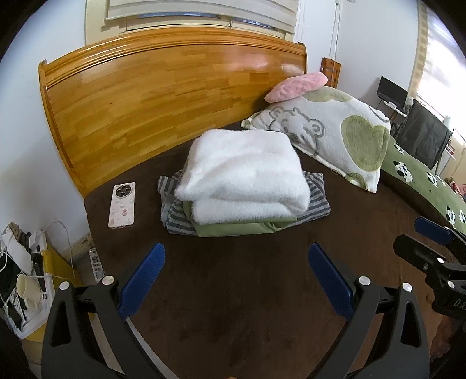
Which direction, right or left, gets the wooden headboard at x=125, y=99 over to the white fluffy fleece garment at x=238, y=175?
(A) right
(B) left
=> (A)
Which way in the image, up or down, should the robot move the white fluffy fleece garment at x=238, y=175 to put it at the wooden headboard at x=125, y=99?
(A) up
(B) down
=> (A)
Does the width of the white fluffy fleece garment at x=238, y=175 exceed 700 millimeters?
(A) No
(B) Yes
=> (A)
